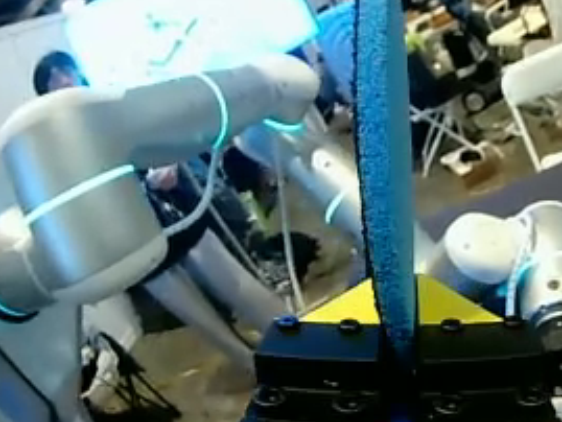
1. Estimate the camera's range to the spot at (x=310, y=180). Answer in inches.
25.8
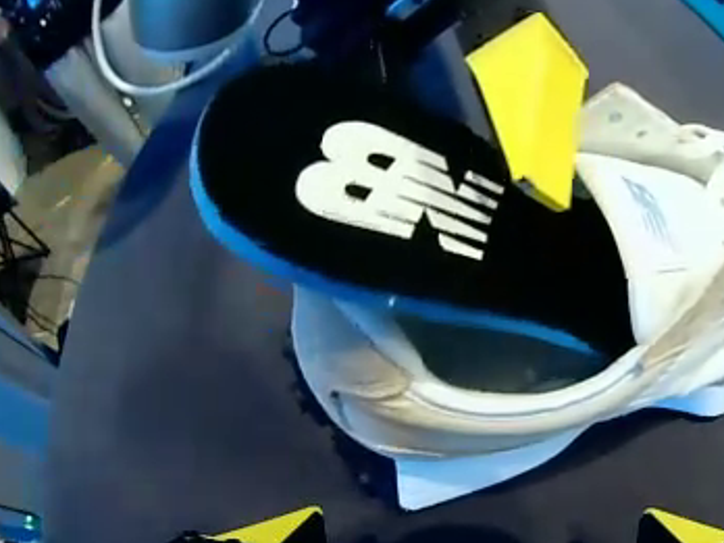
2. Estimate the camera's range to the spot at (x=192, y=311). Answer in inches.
9.9
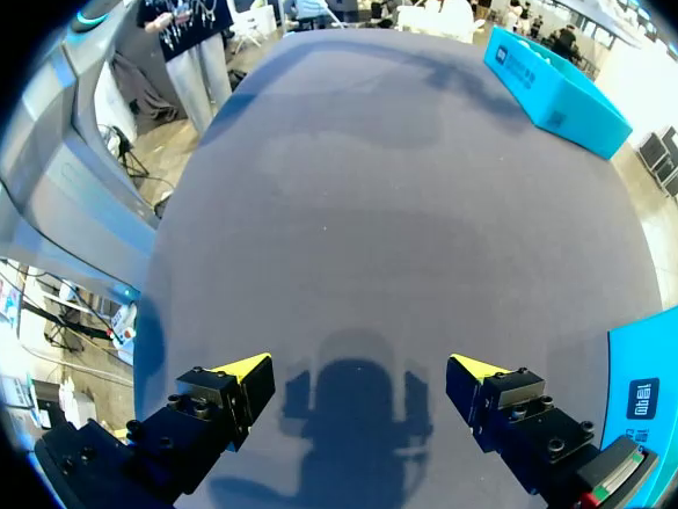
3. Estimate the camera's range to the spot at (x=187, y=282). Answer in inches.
9.7
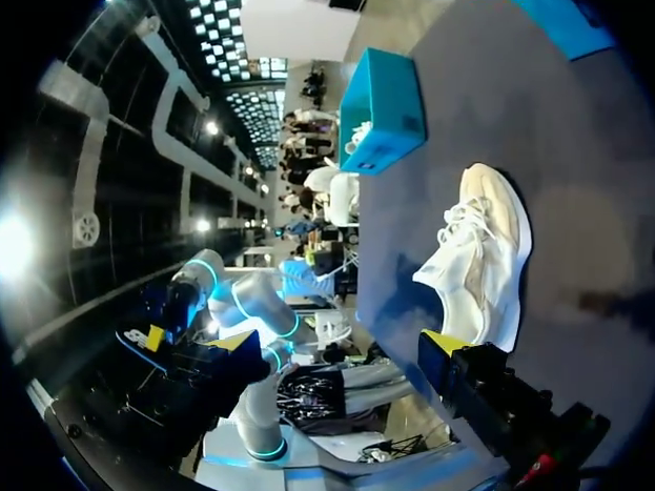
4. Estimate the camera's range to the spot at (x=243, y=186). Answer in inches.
287.5
